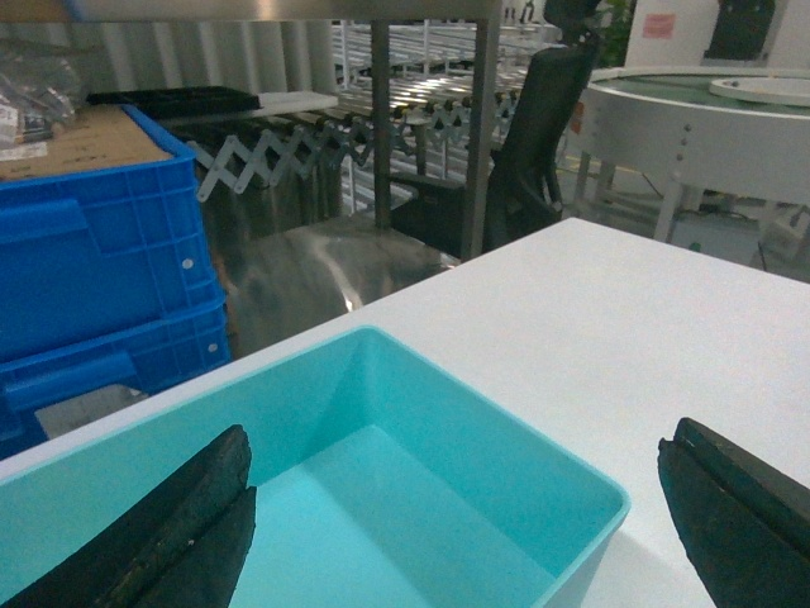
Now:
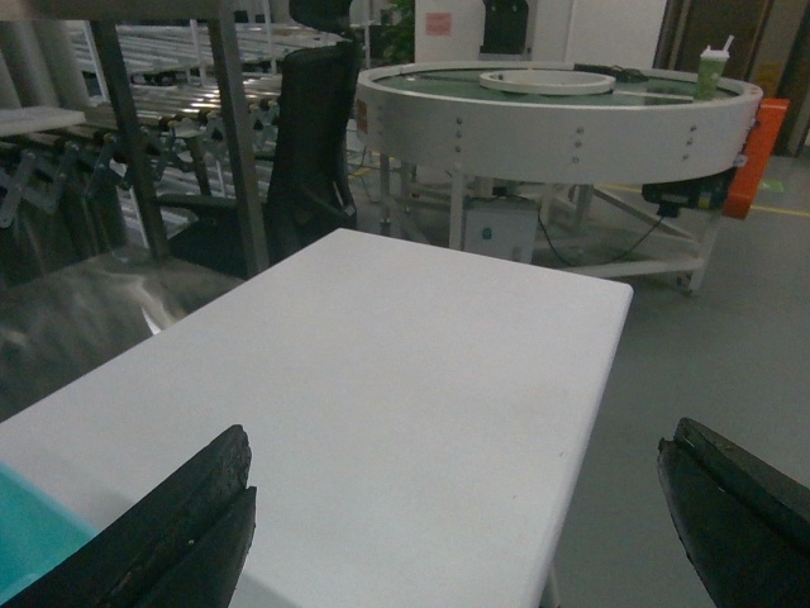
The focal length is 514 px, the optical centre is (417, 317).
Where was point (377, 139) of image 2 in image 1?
[590, 141]
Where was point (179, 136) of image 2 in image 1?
[409, 123]
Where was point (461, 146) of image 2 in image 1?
[684, 154]
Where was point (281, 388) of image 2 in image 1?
[534, 341]
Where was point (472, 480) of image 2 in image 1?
hidden
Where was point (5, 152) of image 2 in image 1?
[282, 126]
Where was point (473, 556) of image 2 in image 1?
hidden
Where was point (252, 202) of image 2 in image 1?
[480, 183]
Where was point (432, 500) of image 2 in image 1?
hidden
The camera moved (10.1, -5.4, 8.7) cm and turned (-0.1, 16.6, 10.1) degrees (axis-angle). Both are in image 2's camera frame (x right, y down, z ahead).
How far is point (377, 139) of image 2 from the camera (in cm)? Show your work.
Same point in image 1: (590, 141)
Lens distortion: small
Corrected for the turn = (590, 141) rotated by (0.1, -16.6, -10.1) degrees = (404, 134)
Shift in x = 404 − 377 = 27 px
Pixels from centre = 404 − 417 = -13 px
Depth = (focal length × move right − pixels from centre × move ahead) / shift = (514 × 10.1 − (-13) × 8.7) / 27 = (5191.4 − (-113.1)) / 27 = 5304.5 / 27 = 196.5 cm
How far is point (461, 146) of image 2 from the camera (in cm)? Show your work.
Same point in image 1: (684, 154)
Lens distortion: small
Corrected for the turn = (684, 154) rotated by (0.1, -16.6, -10.1) degrees = (488, 140)
Shift in x = 488 − 461 = 27 px
Pixels from centre = 488 − 417 = 71 px
Depth = (focal length × move right − pixels from centre × move ahead) / shift = (514 × 10.1 − 71 × 8.7) / 27 = (5191.4 − 617.7) / 27 = 4573.7 / 27 = 169.4 cm
